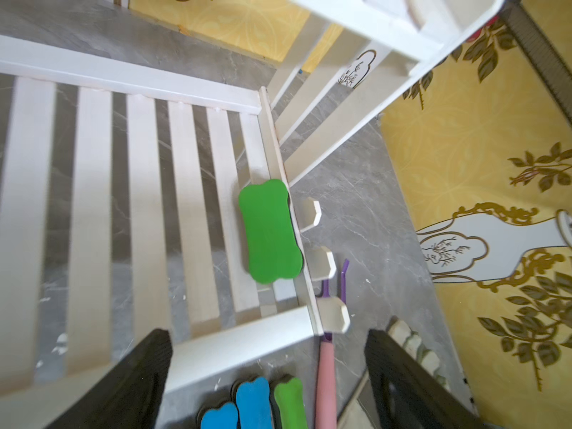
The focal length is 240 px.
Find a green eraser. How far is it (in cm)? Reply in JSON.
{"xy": [275, 258], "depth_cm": 17.2}
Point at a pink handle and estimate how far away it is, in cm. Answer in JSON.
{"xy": [325, 394], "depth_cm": 29.6}
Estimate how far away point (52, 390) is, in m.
0.110
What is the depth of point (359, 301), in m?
0.392
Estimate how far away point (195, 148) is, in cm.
19.8
